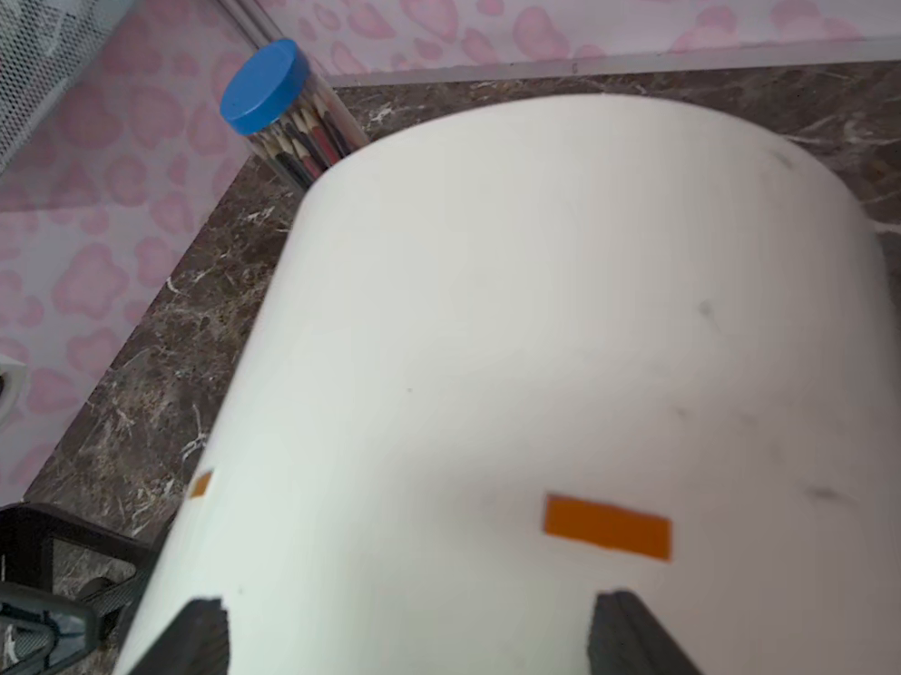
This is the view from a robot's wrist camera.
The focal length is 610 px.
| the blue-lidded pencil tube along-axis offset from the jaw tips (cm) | 34 |
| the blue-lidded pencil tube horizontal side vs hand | left |
